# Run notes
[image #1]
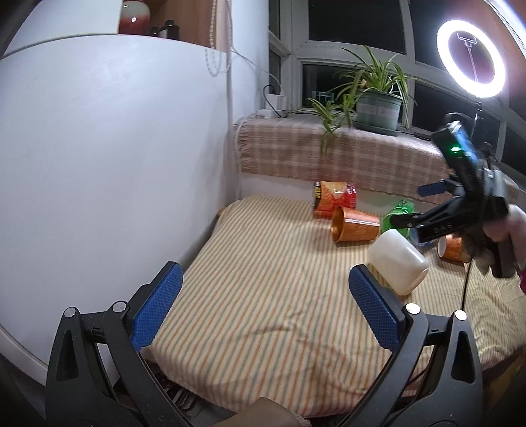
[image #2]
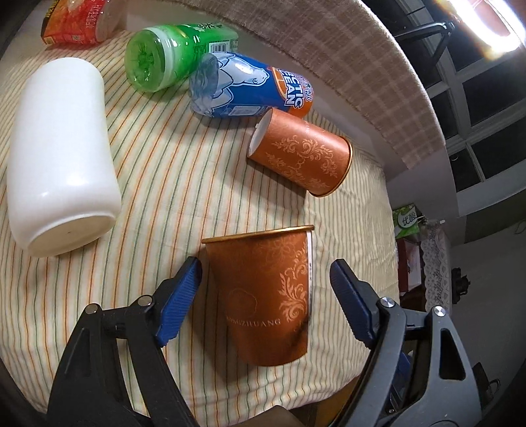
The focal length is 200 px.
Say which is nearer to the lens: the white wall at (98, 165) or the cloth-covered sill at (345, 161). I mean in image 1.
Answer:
white wall
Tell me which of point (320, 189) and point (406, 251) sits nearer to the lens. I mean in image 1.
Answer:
point (406, 251)
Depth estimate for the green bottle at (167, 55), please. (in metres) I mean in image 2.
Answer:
0.111
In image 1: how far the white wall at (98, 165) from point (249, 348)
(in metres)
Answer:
0.301
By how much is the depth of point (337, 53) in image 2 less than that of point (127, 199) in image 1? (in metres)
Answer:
0.056
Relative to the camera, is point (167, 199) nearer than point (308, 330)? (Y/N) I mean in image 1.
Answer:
N
